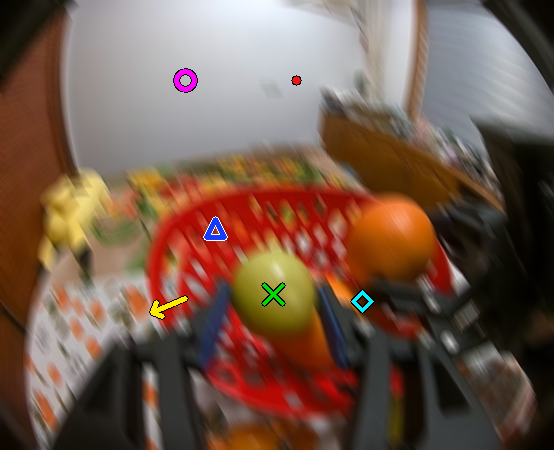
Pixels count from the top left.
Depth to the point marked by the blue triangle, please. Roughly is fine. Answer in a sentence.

The scene depth at the point marked by the blue triangle is 0.21 m.

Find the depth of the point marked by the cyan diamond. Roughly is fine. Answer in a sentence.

The distance between the lens and the point marked by the cyan diamond is 0.15 m.

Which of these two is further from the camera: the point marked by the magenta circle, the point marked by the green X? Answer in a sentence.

Depth comparison of the point marked by the magenta circle and the point marked by the green X: the farther is the point marked by the magenta circle.

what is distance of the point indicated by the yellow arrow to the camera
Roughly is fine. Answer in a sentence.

From the lens, the point indicated by the yellow arrow is about 0.20 m away.

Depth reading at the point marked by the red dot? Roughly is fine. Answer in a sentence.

Looking through the camera, the point marked by the red dot is about 1.70 m away.

